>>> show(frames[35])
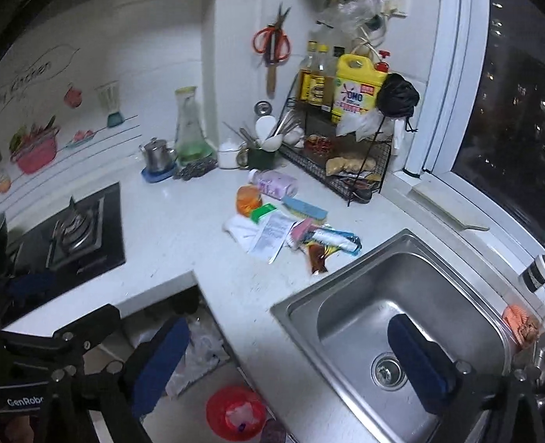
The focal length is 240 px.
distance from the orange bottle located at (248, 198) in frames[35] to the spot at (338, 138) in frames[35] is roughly 35 cm
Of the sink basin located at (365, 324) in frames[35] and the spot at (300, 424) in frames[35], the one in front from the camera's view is the spot at (300, 424) in frames[35].
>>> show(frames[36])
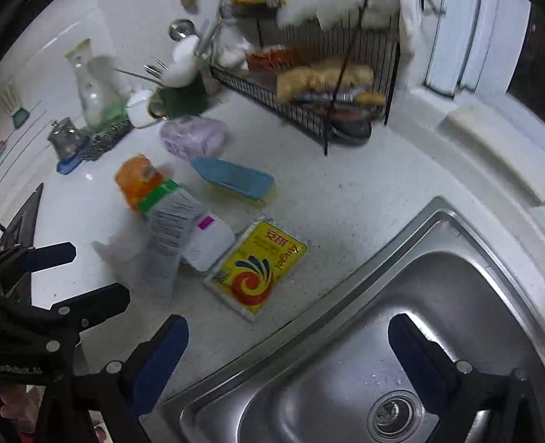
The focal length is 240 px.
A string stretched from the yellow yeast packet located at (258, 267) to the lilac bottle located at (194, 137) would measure 22 cm.
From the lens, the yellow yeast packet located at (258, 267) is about 23 cm away.
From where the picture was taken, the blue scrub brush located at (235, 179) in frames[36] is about 27 cm away.
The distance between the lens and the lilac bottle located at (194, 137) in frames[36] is 32 cm.
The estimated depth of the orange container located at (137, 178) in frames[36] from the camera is 27 cm.
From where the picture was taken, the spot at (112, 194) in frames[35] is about 62 cm away.
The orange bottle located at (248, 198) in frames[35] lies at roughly 52 cm from the camera.
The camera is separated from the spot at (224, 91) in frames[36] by 48 cm.
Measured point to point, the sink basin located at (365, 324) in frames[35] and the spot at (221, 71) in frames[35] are 79 cm apart.
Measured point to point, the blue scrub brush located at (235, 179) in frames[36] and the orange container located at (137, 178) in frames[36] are 13 cm apart.
